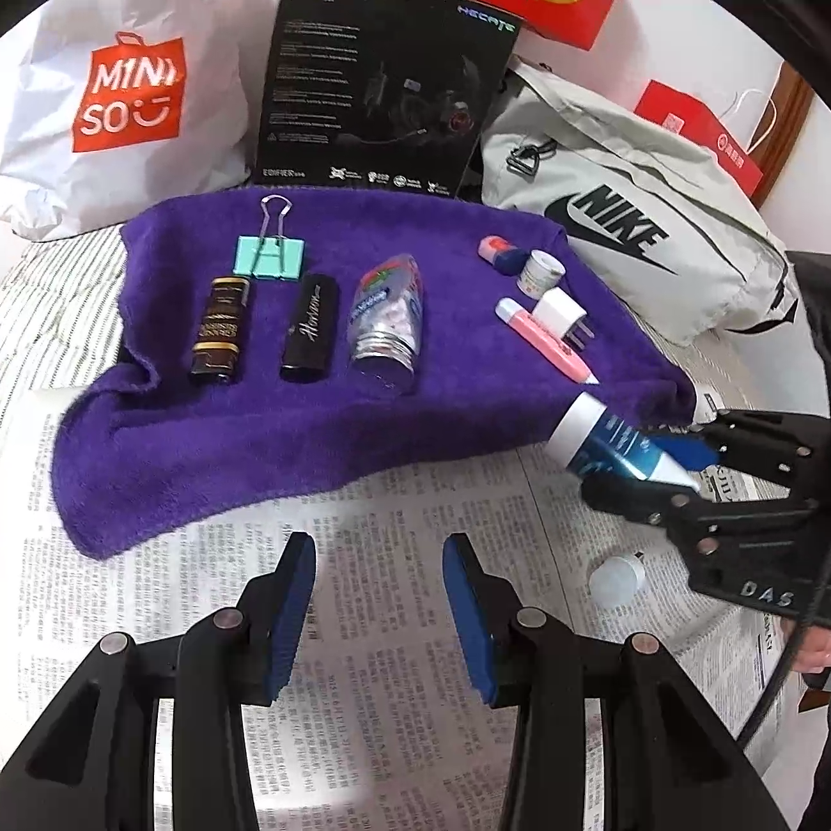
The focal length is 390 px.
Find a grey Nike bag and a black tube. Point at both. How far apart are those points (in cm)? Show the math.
Grey Nike bag: pixel (641, 224), depth ≈ 26.9 cm
Black tube: pixel (312, 330), depth ≈ 19.3 cm
Difference across the image ≈ 32.3 cm
Depth difference = 26.9 - 19.3 = 7.6 cm
Straight-line distance = √(difference across the image² + depth difference²) = √(32.3² + 7.6²) = 33.2 cm
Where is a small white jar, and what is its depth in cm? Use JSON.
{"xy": [540, 272], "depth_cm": 26.1}
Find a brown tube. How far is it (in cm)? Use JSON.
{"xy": [220, 330], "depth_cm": 18.3}
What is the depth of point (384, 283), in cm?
19.0
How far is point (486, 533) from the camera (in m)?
0.172
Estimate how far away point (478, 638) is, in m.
0.076
